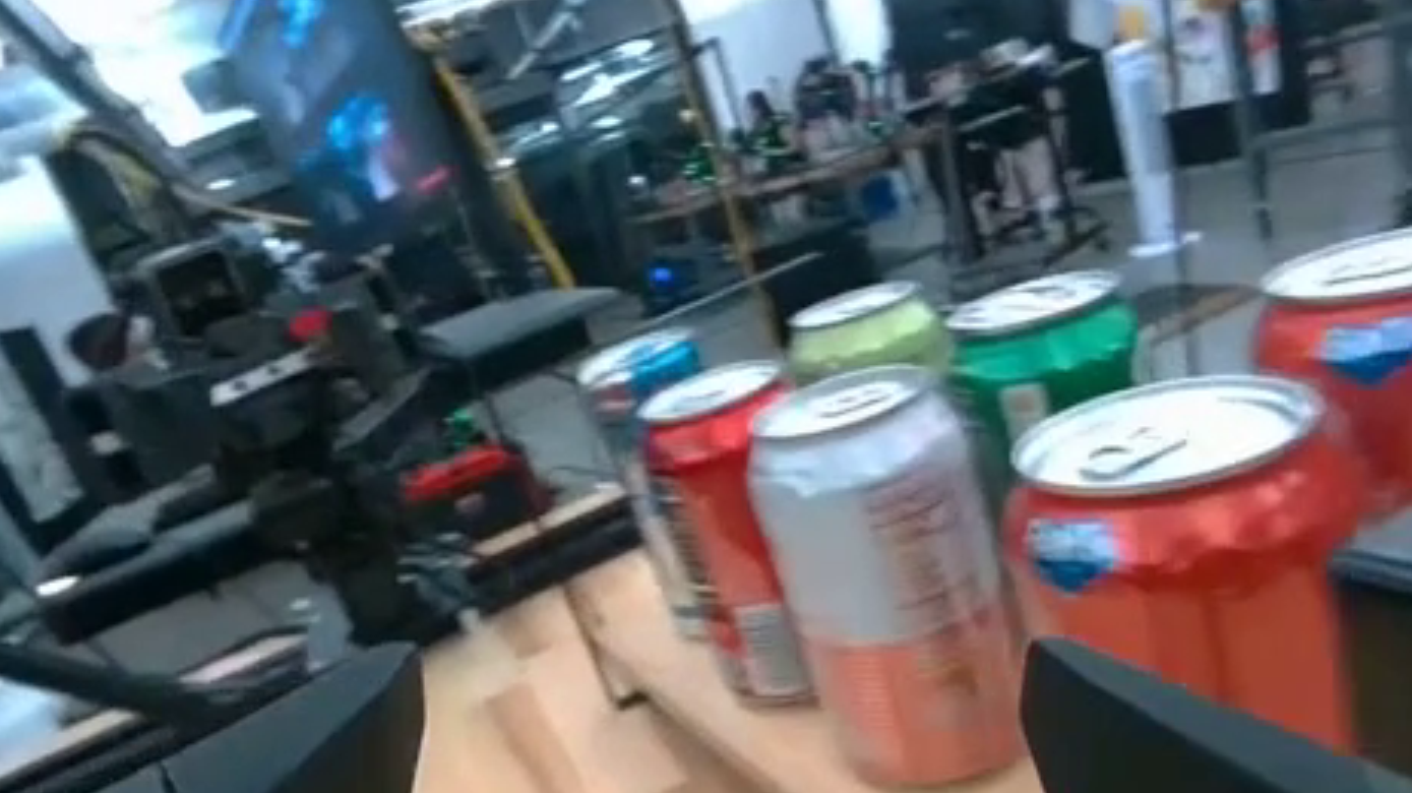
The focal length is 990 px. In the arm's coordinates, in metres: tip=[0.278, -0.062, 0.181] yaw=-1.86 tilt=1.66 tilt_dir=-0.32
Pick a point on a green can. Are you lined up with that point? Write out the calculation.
Green can: pixel (870, 327)
Going straight down, the gripper lands: below the image
Offset right in the image ≈ 0.079 m
Offset up in the image ≈ 0.307 m
Image right, in the arm's axes = (cos(yaw), sin(yaw)) = (cos(-1.86), sin(-1.86)) = (-0.285, -0.958)
Image up, in the arm's axes = (-sin(yaw), cos(yaw)) = (0.958, -0.285)
Move = offset right × image right + offset up × image up = 0.079 × (-0.285, -0.958) + 0.307 × (0.958, -0.285) = (0.272, -0.163) m
Target = tip + move = (0.278, -0.062) + (0.272, -0.163) = (0.550, -0.225) m
Length of the move = √(0.272² + (-0.163)²) = 0.317 m
Lined up (within 0.02 m)? 0.317 ≥ 0.02, so no
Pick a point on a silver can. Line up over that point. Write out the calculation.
Silver can: pixel (870, 504)
Going straight down, the gripper lands: below the image
Offset right in the image ≈ 0.040 m
Offset up in the image ≈ 0.165 m
Image right, in the arm's axes = (cos(yaw), sin(yaw)) = (cos(-1.86), sin(-1.86)) = (-0.285, -0.958)
Image up, in the arm's axes = (-sin(yaw), cos(yaw)) = (0.958, -0.285)
Move = offset right × image right + offset up × image up = 0.040 × (-0.285, -0.958) + 0.165 × (0.958, -0.285) = (0.147, -0.085) m
Target = tip + move = (0.278, -0.062) + (0.147, -0.085) = (0.425, -0.147) m
Length of the move = √(0.147² + (-0.085)²) = 0.170 m
Lined up before moving (within 0.02 m)? 0.170 ≥ 0.02, so no
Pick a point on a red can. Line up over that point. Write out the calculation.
Red can: pixel (699, 413)
Going straight down, the gripper lands: below the image
Offset right in the image ≈ 0.002 m
Offset up in the image ≈ 0.250 m
Image right, in the arm's axes = (cos(yaw), sin(yaw)) = (cos(-1.86), sin(-1.86)) = (-0.285, -0.958)
Image up, in the arm's axes = (-sin(yaw), cos(yaw)) = (0.958, -0.285)
Move = offset right × image right + offset up × image up = 0.002 × (-0.285, -0.958) + 0.250 × (0.958, -0.285) = (0.239, -0.073) m
Target = tip + move = (0.278, -0.062) + (0.239, -0.073) = (0.517, -0.135) m
Length of the move = √(0.239² + (-0.073)²) = 0.250 m
Lined up before moving (within 0.02 m)? 0.250 ≥ 0.02, so no
